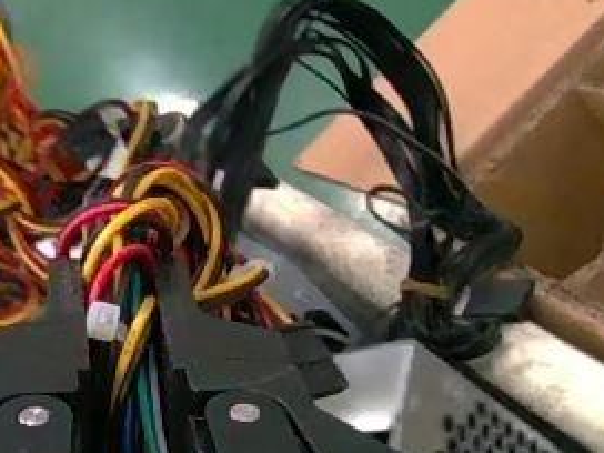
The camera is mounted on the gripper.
depth at the surface at 400,320: 39.8 cm
depth at the surface at 554,354: 37.8 cm
depth at the surface at 498,329: 38.2 cm
depth at the surface at 589,220: 53.1 cm
depth at the surface at 560,260: 53.0 cm
depth at the surface at 7,356: 13.2 cm
distance from camera to the surface at 420,138: 43.5 cm
